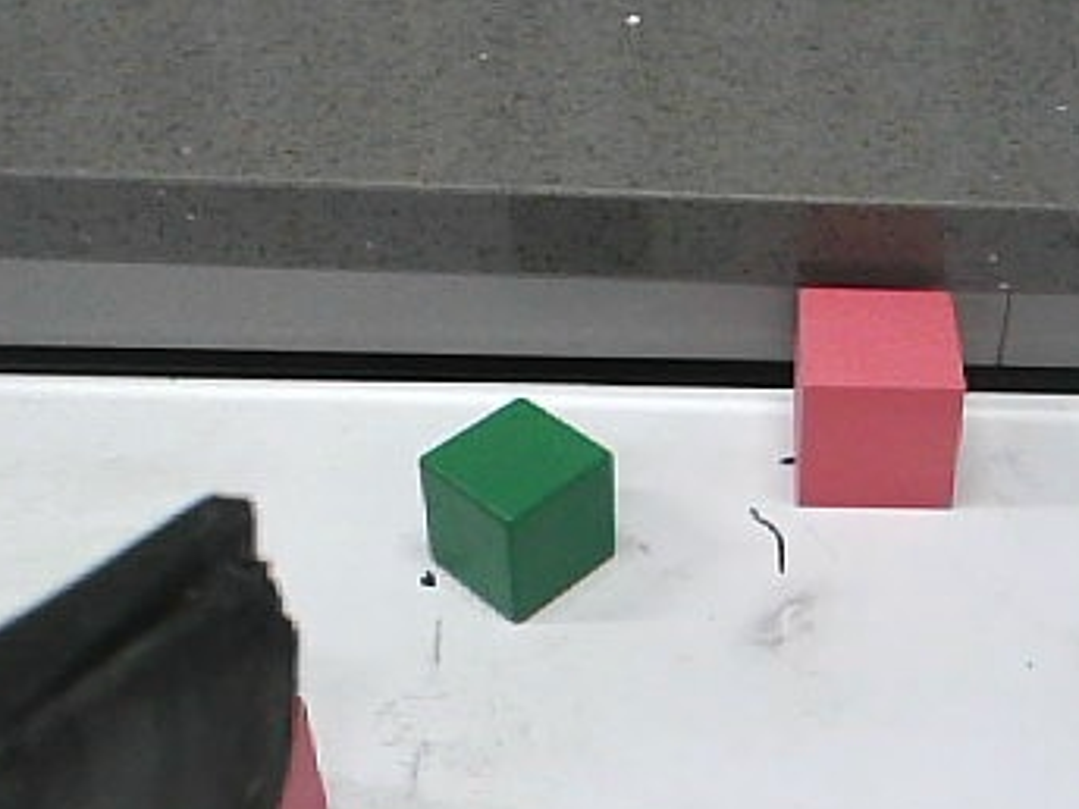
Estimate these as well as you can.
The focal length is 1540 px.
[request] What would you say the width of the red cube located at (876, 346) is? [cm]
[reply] 5.8 cm
